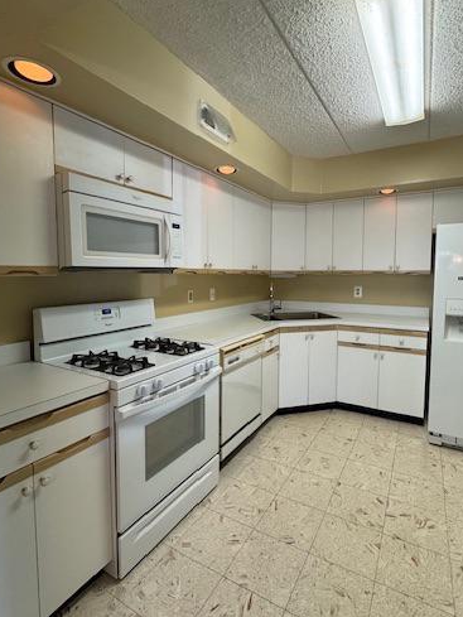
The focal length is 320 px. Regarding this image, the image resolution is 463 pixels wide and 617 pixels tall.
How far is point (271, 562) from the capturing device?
162 centimetres

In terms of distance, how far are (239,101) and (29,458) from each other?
2.17 meters

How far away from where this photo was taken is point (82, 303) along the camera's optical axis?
199 cm

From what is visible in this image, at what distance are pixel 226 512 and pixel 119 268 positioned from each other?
1.54 metres

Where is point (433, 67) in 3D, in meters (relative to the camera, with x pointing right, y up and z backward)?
(1.07, 1.28, -1.60)

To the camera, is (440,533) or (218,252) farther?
(218,252)

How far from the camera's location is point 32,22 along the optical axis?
3.42ft

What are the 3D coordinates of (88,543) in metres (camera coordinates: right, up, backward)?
(-0.59, -0.98, -1.43)

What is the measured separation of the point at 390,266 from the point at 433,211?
2.03ft

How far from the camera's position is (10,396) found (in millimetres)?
1262

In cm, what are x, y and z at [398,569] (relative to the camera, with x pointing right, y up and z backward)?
(80, -124, -155)

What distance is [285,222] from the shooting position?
11.1 feet

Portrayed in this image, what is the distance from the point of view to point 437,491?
2061 millimetres

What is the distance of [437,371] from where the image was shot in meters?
2.57

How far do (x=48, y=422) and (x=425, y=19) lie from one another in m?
2.23

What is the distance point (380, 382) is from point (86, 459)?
255 cm

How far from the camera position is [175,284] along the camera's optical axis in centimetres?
268

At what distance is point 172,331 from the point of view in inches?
101

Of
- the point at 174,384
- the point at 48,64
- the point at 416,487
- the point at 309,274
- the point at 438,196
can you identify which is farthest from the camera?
the point at 309,274

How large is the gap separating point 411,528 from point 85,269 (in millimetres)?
2232

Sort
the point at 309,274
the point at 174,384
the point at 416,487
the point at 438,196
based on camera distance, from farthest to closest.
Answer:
the point at 309,274
the point at 438,196
the point at 416,487
the point at 174,384

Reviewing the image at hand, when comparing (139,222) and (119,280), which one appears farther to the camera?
(119,280)

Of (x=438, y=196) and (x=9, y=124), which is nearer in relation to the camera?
(x=9, y=124)
